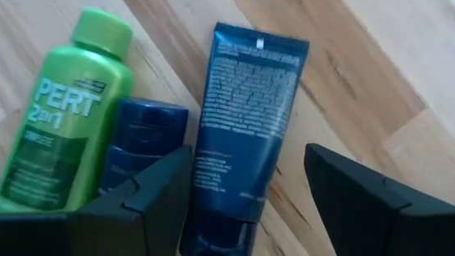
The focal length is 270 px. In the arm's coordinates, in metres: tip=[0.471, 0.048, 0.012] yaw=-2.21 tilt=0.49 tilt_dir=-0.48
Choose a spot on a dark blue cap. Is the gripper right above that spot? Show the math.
Dark blue cap: pixel (144, 137)
Where the gripper would land: (253, 151)
Offset right in the picture ~ -0.041 m
Offset up in the picture ~ 0.006 m
Picture right, in the arm's axes = (cos(yaw), sin(yaw)) = (cos(-2.21), sin(-2.21)) = (-0.597, -0.803)
Picture up, in the arm's axes = (-sin(yaw), cos(yaw)) = (0.803, -0.597)
Move = offset right * picture right + offset up * picture up = -0.041 * (-0.597, -0.803) + 0.006 * (0.803, -0.597) = (0.029, 0.029) m
New position = tip + move = (0.471, 0.048) + (0.029, 0.029) = (0.500, 0.077) m
Distance to move = sqrt(0.029**2 + 0.029**2) = 0.041 m
Lined up (within 0.02 m)? 0.041 >= 0.02, so no
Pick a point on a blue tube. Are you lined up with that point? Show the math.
Blue tube: pixel (239, 116)
Where the gripper would land: (253, 151)
Offset right in the picture ~ -0.006 m
Offset up in the picture ~ 0.014 m
Picture right, in the arm's axes = (cos(yaw), sin(yaw)) = (cos(-2.21), sin(-2.21)) = (-0.597, -0.803)
Picture up, in the arm's axes = (-sin(yaw), cos(yaw)) = (0.803, -0.597)
Move = offset right * picture right + offset up * picture up = -0.006 * (-0.597, -0.803) + 0.014 * (0.803, -0.597) = (0.015, -0.004) m
New position = tip + move = (0.471, 0.048) + (0.015, -0.004) = (0.486, 0.044) m
Distance to move = sqrt(0.015**2 + (-0.004)**2) = 0.016 m
Lined up (within 0.02 m)? 0.016 < 0.02, so yes
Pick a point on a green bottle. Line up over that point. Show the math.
Green bottle: pixel (66, 120)
Where the gripper would land: (253, 151)
Offset right in the picture ~ -0.071 m
Offset up in the picture ~ 0.012 m
Picture right, in the arm's axes = (cos(yaw), sin(yaw)) = (cos(-2.21), sin(-2.21)) = (-0.597, -0.803)
Picture up, in the arm's axes = (-sin(yaw), cos(yaw)) = (0.803, -0.597)
Move = offset right * picture right + offset up * picture up = -0.071 * (-0.597, -0.803) + 0.012 * (0.803, -0.597) = (0.052, 0.050) m
New position = tip + move = (0.471, 0.048) + (0.052, 0.050) = (0.523, 0.098) m
Distance to move = sqrt(0.052**2 + 0.050**2) = 0.072 m
Lined up to begin with (within 0.02 m)? 0.072 >= 0.02, so no
